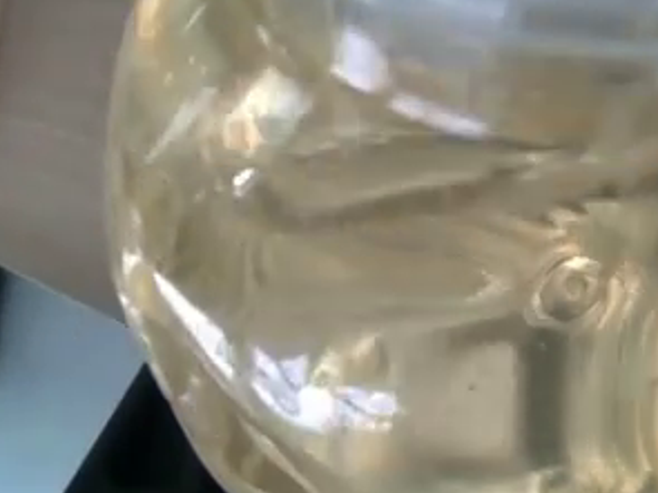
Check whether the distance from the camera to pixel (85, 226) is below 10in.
no

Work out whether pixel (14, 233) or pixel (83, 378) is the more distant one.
pixel (83, 378)

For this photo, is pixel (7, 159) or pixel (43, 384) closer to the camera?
pixel (7, 159)

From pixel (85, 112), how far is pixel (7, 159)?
4.4in

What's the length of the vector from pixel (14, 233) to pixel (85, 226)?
3.9in

